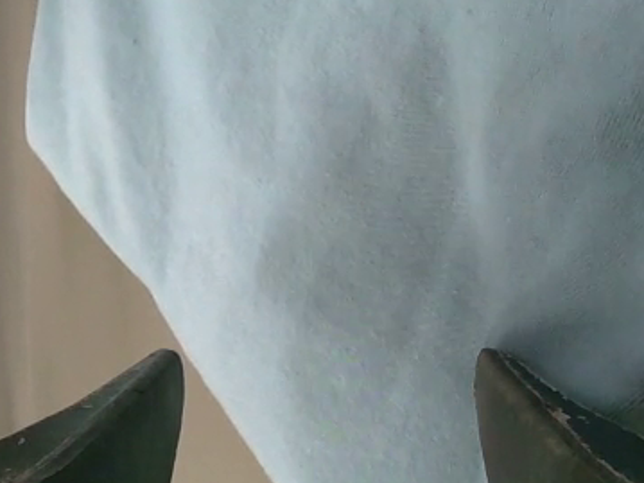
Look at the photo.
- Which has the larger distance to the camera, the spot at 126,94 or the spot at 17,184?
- the spot at 17,184
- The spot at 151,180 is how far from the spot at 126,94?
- 2.8cm
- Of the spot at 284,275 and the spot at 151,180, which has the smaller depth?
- the spot at 284,275
